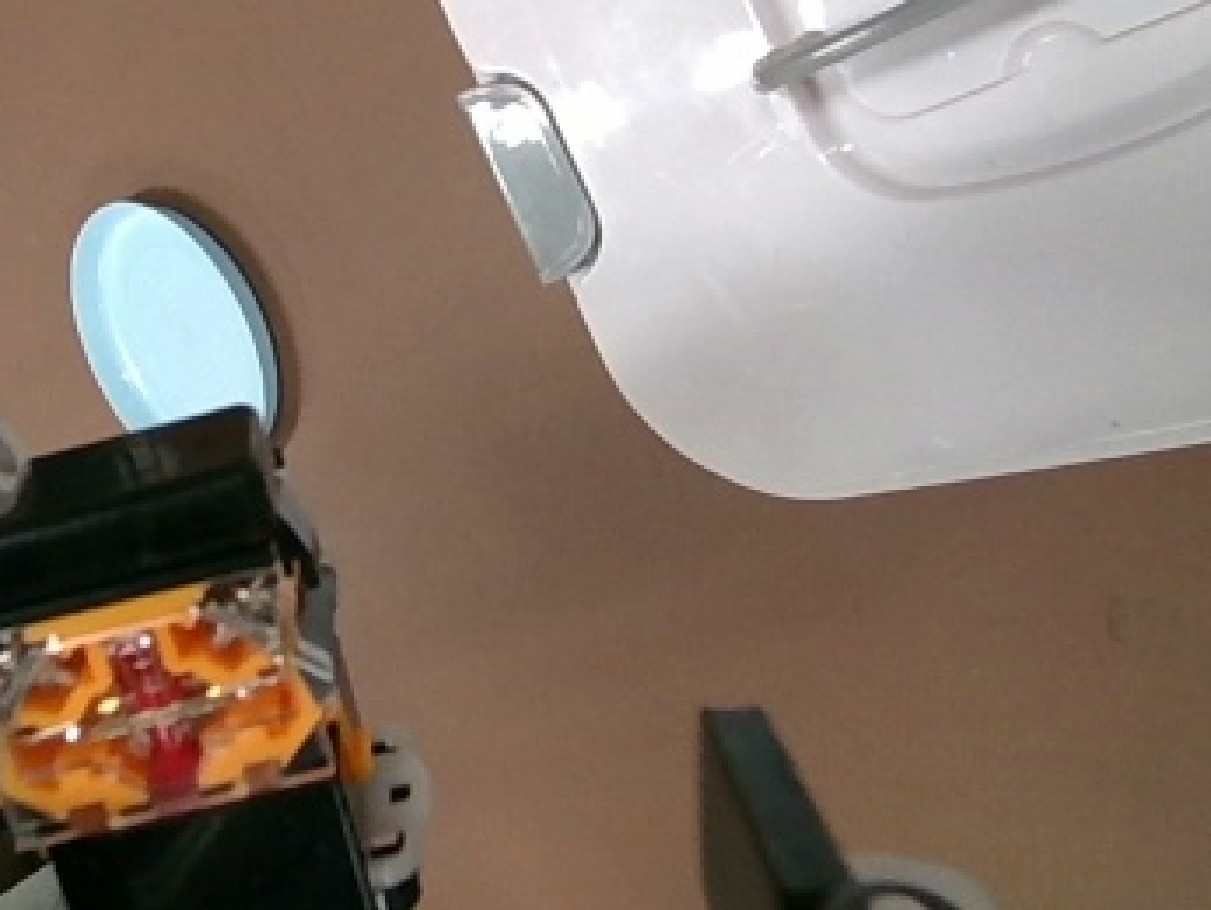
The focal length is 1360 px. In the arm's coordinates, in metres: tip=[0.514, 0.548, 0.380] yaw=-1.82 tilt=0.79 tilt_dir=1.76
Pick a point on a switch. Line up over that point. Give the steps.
Switch: at (155, 691)
Where the gripper would land: (1033, 207)
Offset right in the image ≈ 0.018 m (measured parallel to the ground, though from here the point appears left of the landing spot)
Offset up in the image ≈ 0.045 m (measured parallel to the ground, though from here the point appears below the landing spot)
Image right, in the arm's axes = (cos(yaw), sin(yaw)) = (cos(-1.82), sin(-1.82)) = (-0.247, -0.969)
Image up, in the arm's axes = (-sin(yaw), cos(yaw)) = (0.969, -0.247)
Move = offset right × image right + offset up × image up = 0.018 × (-0.247, -0.969) + 0.045 × (0.969, -0.247) = (0.039, -0.029) m
New position = tip + move = (0.514, 0.548) + (0.039, -0.029) = (0.553, 0.519) m
Distance to move = √(0.039² + (-0.029)²) = 0.049 m
Already lined up (within 0.02 m)? 0.049 ≥ 0.02, so no
